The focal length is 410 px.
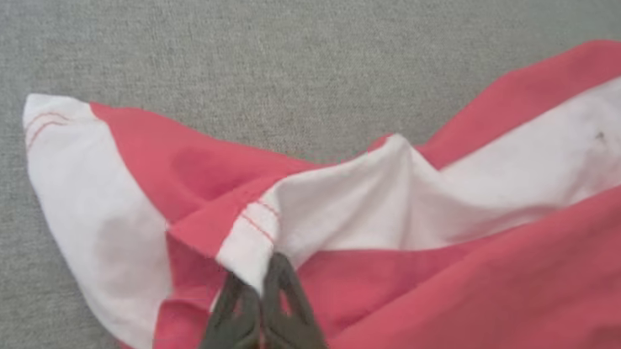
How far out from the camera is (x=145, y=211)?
4.22 inches

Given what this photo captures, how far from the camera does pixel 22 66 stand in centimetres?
13.7

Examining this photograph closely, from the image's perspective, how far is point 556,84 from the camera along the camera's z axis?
6.53 inches

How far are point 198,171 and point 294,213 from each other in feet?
0.104

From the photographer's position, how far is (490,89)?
16.2 cm

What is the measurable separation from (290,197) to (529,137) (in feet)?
0.318

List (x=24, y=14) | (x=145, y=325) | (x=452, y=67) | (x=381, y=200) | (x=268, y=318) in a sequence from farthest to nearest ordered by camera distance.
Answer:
1. (x=452, y=67)
2. (x=24, y=14)
3. (x=381, y=200)
4. (x=145, y=325)
5. (x=268, y=318)

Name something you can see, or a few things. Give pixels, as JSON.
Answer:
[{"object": "garment", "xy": [479, 244]}]

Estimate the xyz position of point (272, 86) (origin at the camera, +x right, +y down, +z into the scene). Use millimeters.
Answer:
(-16, -35, 172)

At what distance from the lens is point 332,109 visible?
178 millimetres

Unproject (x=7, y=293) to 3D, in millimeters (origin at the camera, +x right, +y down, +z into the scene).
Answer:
(-88, 34, 105)

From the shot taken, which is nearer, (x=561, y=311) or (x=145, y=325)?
(x=145, y=325)

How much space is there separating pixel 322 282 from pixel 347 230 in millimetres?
17

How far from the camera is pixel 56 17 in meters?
0.152

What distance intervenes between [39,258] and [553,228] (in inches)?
5.92

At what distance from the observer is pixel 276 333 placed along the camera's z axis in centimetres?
7.3

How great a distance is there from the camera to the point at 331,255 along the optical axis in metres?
0.114

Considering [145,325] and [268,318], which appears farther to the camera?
[145,325]
